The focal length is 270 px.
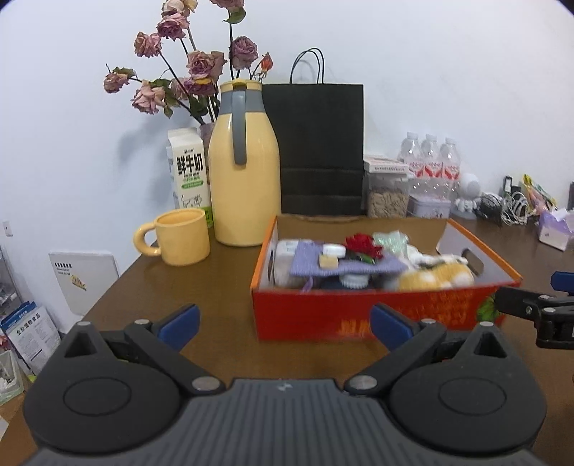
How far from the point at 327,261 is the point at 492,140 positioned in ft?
2.514

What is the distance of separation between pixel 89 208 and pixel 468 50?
136.6cm

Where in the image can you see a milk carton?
(188, 172)

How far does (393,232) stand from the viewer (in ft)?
1.345

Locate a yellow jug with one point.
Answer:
(246, 183)

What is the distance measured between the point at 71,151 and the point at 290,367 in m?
0.976

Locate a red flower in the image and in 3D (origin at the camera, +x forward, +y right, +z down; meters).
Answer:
[362, 246], at (0.332, 0.099, 0.008)

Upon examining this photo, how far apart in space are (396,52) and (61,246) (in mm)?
1379

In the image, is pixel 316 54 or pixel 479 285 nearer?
pixel 479 285

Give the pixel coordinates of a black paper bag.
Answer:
(319, 151)

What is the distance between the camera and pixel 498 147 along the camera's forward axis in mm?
629

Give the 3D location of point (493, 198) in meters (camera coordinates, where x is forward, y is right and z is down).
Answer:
(0.621, 0.631, -0.123)

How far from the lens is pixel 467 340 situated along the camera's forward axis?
72 millimetres

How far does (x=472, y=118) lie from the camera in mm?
605

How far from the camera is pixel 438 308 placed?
9.60 inches

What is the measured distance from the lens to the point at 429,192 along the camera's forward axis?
65.2 cm

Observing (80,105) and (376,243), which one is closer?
(376,243)

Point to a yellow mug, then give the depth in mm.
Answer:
[181, 242], 425 mm

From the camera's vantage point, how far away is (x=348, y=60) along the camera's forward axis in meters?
0.577

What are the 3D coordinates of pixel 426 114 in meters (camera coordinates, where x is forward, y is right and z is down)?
(0.620, 0.398, -0.352)

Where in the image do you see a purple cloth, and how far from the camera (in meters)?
(312,264), 0.329 meters

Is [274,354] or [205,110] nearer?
[274,354]

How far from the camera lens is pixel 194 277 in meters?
0.407
